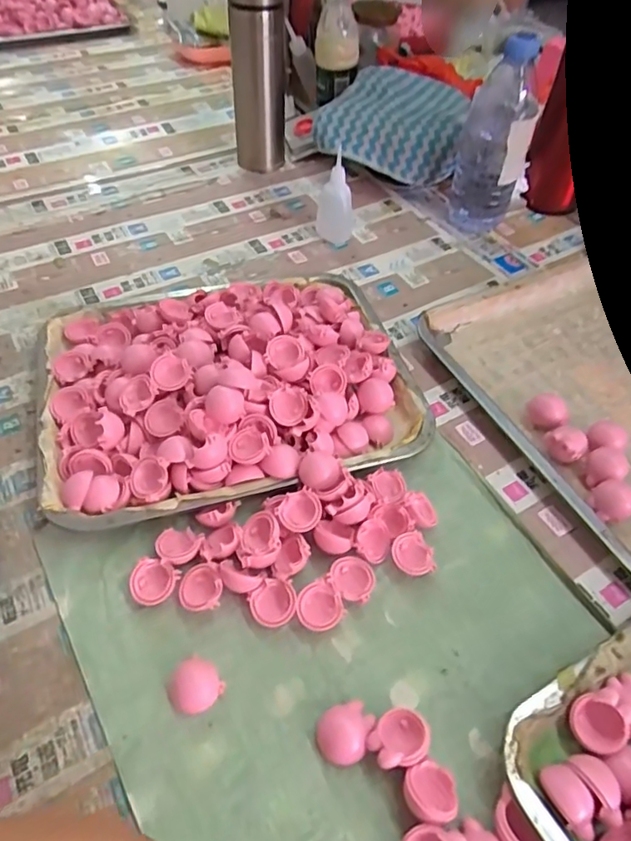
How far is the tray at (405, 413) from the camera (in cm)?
46.0
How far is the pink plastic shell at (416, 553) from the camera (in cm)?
38.2
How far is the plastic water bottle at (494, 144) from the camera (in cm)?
60.4
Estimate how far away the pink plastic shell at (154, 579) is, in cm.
35.9
